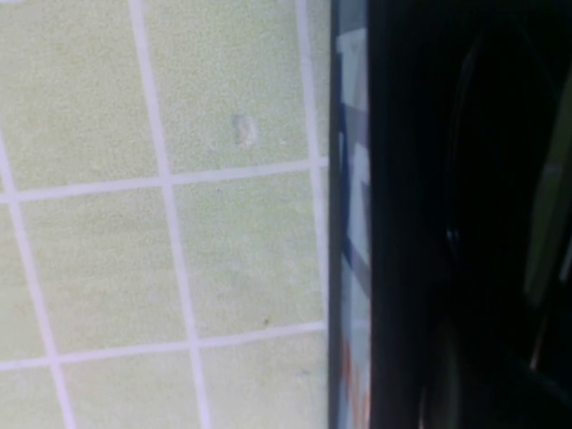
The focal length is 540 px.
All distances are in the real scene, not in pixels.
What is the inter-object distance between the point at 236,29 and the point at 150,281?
69mm

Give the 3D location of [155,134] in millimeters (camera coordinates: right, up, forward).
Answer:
(-32, 23, 137)

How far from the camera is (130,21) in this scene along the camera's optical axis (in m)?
0.13

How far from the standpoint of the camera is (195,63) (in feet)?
0.44

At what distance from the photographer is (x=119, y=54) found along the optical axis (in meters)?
0.13

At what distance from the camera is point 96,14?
12.9cm

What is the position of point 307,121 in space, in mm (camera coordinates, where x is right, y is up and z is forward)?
(6, 27, 139)

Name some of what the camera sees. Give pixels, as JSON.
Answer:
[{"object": "glasses", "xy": [465, 152]}]

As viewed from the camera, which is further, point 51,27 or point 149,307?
point 149,307

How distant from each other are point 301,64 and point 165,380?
9.5cm

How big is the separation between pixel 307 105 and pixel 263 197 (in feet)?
0.09

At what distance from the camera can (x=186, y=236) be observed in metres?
0.14

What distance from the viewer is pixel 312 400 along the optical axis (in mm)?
161

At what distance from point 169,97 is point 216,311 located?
0.193 feet

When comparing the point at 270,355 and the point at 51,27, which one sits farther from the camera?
the point at 270,355

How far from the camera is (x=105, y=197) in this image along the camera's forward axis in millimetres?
141

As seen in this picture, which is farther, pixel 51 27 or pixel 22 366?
pixel 22 366

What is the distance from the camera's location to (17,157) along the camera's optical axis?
137mm
